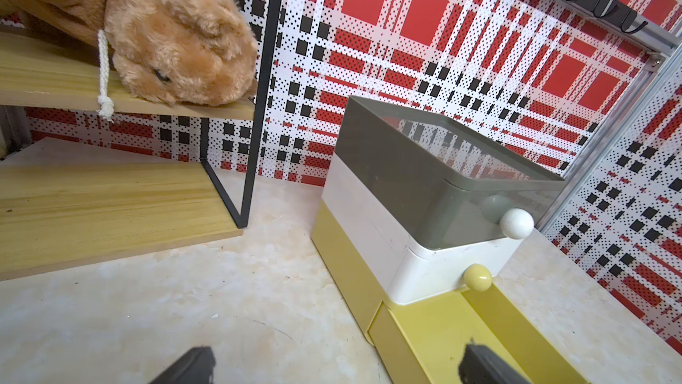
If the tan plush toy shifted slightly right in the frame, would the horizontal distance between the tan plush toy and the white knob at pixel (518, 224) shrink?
yes
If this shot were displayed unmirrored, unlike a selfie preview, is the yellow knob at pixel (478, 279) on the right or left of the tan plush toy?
right
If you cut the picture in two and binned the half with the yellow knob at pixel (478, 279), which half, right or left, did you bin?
right
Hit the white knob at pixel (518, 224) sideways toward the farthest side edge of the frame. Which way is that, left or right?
left
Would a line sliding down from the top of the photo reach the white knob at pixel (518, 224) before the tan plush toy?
no
